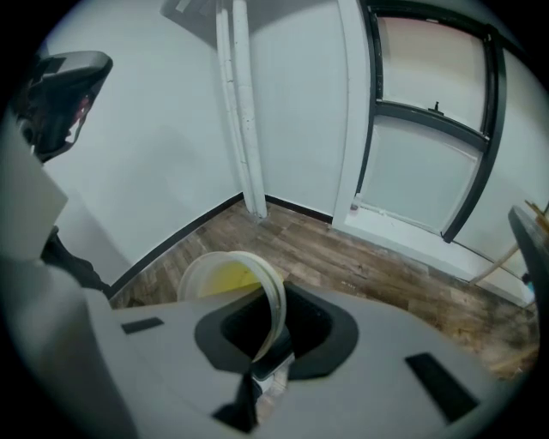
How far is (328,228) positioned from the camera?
965 millimetres

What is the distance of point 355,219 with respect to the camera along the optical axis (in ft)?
2.937

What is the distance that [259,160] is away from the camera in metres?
0.859

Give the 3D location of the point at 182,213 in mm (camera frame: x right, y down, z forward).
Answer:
(-826, -42, 976)

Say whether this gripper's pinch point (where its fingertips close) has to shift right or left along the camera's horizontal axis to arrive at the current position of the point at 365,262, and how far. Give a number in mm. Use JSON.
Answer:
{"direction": "right", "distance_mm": 549}

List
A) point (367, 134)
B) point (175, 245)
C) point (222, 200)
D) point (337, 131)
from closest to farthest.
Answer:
point (337, 131)
point (367, 134)
point (175, 245)
point (222, 200)

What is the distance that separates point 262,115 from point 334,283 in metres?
1.206

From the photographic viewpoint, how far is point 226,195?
1.278 metres

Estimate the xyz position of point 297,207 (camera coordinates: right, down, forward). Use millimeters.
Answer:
(167, -101, 1116)

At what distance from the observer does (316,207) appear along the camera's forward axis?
99.8cm

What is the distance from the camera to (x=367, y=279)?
60.8cm

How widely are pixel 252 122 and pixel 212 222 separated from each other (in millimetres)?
927

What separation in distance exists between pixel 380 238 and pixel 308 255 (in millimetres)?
514

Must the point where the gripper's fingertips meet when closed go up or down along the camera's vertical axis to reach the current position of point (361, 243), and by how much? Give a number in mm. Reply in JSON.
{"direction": "down", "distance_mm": 122}

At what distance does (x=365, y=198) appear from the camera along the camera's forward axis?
0.970 metres

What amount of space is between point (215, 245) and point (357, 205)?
110.0cm

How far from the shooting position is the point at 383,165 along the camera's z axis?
0.748 m

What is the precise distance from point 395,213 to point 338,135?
78.9cm

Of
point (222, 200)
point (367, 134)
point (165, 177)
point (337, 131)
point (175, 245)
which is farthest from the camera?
point (222, 200)

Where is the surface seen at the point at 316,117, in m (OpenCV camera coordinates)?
(0.224, -0.586, 0.620)

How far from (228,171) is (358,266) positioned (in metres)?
1.325

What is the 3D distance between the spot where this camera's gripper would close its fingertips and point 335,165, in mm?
810

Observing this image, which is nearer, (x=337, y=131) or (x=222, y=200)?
(x=337, y=131)

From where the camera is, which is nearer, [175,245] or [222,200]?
[175,245]

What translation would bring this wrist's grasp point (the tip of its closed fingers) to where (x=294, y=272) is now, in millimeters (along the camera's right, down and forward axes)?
(104, 257, 612)

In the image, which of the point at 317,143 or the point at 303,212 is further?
the point at 303,212

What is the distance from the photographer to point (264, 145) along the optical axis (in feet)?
3.147
